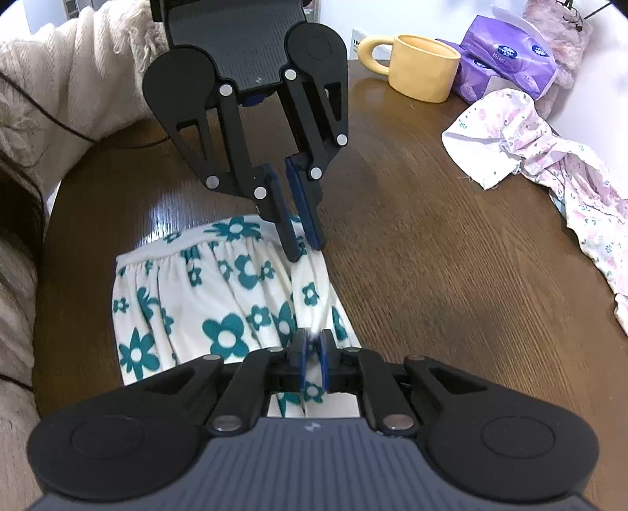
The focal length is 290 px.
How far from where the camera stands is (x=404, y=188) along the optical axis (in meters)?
0.25

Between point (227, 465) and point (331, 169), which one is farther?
point (331, 169)

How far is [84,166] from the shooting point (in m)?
0.27

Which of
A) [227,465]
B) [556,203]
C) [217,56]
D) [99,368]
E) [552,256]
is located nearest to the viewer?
[227,465]

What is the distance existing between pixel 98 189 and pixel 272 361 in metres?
0.29

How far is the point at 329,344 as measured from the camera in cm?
12.0

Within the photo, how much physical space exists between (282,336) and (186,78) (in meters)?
0.15

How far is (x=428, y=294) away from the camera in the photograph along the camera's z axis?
8.02 inches

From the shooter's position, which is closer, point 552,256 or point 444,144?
point 552,256

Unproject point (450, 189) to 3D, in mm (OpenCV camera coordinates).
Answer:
(134, -75, 258)

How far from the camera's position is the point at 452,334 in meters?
0.19

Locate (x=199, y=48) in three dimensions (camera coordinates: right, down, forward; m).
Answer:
(-0.064, -0.121, 0.121)

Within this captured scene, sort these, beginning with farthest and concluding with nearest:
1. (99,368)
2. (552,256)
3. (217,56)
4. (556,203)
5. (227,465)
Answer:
(556,203) → (552,256) → (99,368) → (217,56) → (227,465)

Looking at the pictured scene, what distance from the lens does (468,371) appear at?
0.578 feet

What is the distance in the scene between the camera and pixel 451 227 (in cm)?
23.5

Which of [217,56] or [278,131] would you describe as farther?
[278,131]

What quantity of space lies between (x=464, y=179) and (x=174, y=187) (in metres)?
0.29

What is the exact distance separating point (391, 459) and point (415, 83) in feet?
1.37

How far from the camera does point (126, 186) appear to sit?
0.25 m

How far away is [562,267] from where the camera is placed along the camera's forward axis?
220 millimetres

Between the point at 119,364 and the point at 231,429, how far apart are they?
0.17m

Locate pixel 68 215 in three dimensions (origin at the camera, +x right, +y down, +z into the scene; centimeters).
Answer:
(-26.8, -5.5, 23.3)

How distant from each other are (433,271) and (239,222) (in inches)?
5.79
